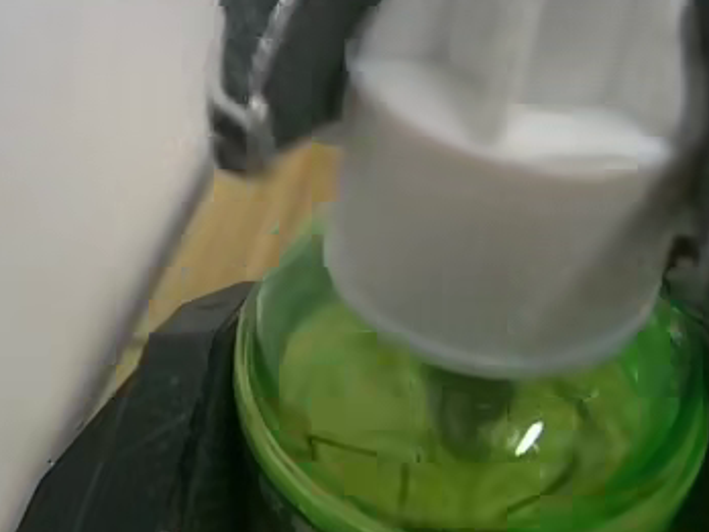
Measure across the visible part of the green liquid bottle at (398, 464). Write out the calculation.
True span ≈ 3.6 cm
Endpoints: (245, 434), (672, 519)
Span in pixels = √((672 − 245)² + (519 − 434)²) = 435 px
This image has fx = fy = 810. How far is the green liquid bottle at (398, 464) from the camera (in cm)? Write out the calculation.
Distance from the camera = focal length × true span / span in pixels = 810 × 3.6 / 435 = 6.7 cm
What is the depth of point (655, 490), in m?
0.064
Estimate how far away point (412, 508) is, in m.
0.061
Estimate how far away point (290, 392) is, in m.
0.066
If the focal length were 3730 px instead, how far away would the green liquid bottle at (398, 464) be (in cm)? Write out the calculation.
Distance from the camera = focal length × true span / span in pixels = 3730 × 3.6 / 435 = 30.9 cm
